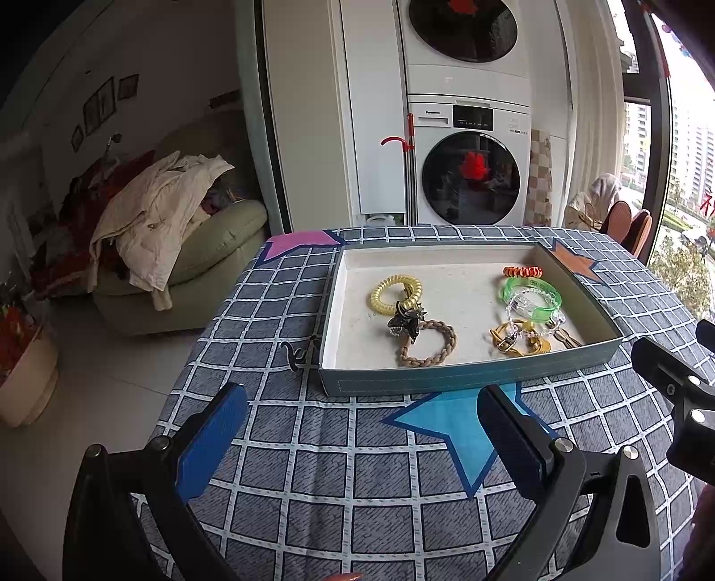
[request] So how far away from us is the surface at (534, 359) in this picture (cm)? Leave out the unit.
[reply] 18.4
[request] Please report the distance between the lens and the surface at (173, 281). Give it in cm. Leave out the unit.
[reply] 84.6
[request] Need depth of the surface at (358, 499) from the camera. Give it in cm. Leave out the unit.
[reply] 14.7
[request] What is the distance between the camera and the surface at (464, 442) (cm)? Leave out the unit.
[reply] 17.1
[request] Give me the depth of the surface at (482, 486). Give it in cm. Leave out the unit.
[reply] 14.1
[request] Distance of the surface at (427, 199) from the lens (cm)? Leave out the unit.
[reply] 123.0
[request] What is the depth value of the surface at (361, 81) (cm)? Leave out the unit.
[reply] 94.7
